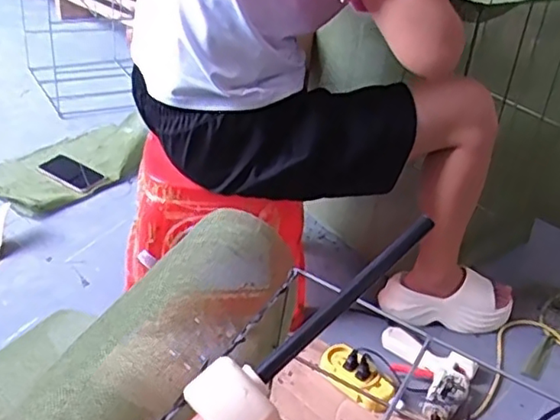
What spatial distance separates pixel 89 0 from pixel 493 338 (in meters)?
1.93

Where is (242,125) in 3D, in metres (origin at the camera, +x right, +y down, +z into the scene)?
(-0.052, -0.117, 0.850)

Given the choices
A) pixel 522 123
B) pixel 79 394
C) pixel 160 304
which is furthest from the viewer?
pixel 522 123

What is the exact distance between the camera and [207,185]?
0.92 m

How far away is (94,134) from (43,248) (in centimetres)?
51.6

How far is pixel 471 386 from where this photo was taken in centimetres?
99.9

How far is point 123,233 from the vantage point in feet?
4.17

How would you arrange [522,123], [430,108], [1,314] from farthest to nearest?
[522,123]
[1,314]
[430,108]

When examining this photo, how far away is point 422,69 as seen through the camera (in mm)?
720

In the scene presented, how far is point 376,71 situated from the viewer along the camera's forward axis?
1.16 metres

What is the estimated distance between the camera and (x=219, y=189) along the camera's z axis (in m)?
0.92

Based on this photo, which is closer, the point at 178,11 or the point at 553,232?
the point at 178,11

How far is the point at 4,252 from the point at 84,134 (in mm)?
540

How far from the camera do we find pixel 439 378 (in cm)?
98.2

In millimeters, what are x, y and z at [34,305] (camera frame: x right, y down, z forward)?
(-433, 168, 1098)

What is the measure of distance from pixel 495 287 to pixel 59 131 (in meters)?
1.17

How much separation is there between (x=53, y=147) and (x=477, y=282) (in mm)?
1092

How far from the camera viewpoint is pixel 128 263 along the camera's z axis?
1073 millimetres

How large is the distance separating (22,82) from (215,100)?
126.4 cm

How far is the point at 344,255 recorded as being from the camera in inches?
50.50

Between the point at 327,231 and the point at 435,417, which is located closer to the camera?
the point at 435,417

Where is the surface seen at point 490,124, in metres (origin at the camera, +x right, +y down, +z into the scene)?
(0.312, -0.126, 0.889)

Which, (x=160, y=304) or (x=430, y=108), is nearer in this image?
(x=160, y=304)
